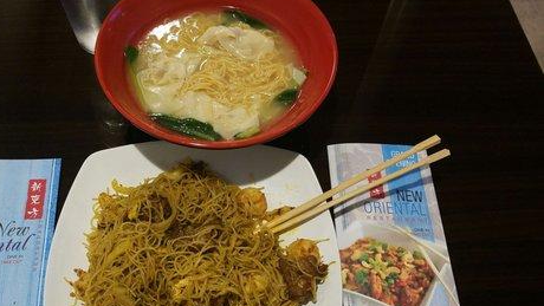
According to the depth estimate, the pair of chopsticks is 50 centimeters from the camera.
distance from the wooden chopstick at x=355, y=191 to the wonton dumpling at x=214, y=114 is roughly 14 centimeters
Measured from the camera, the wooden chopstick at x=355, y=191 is 51 centimeters away.
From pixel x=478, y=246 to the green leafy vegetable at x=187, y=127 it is 27 centimeters.
